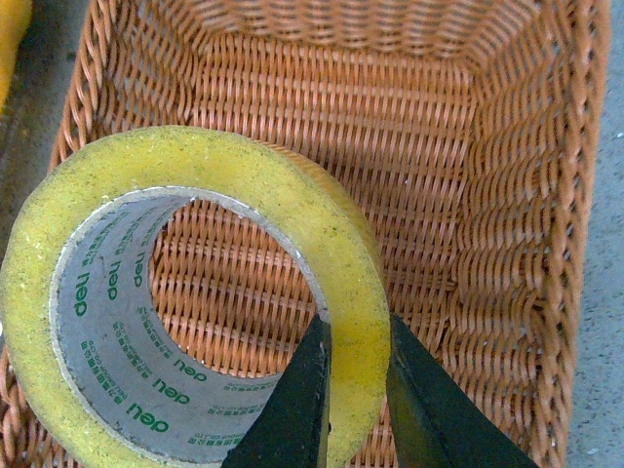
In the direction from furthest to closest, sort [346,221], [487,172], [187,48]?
[187,48] → [487,172] → [346,221]

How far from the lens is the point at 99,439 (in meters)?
0.10

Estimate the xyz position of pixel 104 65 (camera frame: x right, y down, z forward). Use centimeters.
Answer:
(-10.0, -8.3, 18.5)

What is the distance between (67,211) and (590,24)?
223 millimetres

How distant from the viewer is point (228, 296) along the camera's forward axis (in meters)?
0.22

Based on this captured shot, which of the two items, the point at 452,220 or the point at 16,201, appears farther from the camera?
the point at 16,201

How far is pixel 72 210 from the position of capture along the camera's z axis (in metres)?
0.10

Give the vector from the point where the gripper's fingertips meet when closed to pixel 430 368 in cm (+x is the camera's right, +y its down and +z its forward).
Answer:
(1.6, 0.3, -2.3)

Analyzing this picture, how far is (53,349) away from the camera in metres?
0.10

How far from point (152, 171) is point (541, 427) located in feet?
0.57

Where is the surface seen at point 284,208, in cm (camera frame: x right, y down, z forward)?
(-0.7, -0.7, 9.0)

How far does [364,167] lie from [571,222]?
0.11 metres

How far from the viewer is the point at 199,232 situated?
0.22 metres

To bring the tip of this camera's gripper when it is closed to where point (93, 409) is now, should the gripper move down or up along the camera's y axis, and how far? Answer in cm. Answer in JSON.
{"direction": "down", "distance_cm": 2.5}

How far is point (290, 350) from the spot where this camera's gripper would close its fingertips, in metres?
0.12

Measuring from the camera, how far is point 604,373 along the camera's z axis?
0.22m

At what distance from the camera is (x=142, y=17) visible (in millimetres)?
202

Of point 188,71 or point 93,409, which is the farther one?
point 188,71

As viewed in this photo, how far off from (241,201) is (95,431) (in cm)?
7.6

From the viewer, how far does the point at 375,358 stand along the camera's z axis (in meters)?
0.09

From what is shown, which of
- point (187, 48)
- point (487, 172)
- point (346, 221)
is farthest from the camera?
point (187, 48)

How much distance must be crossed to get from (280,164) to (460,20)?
0.605 feet

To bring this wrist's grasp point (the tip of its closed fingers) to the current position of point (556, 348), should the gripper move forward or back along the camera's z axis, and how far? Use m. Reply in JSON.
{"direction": "forward", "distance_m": 0.056}

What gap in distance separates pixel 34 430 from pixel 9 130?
0.19m

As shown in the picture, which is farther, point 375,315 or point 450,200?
point 450,200

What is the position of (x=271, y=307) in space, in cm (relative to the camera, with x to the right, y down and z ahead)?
(-2.3, 3.9, 22.0)

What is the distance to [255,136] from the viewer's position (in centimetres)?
22.8
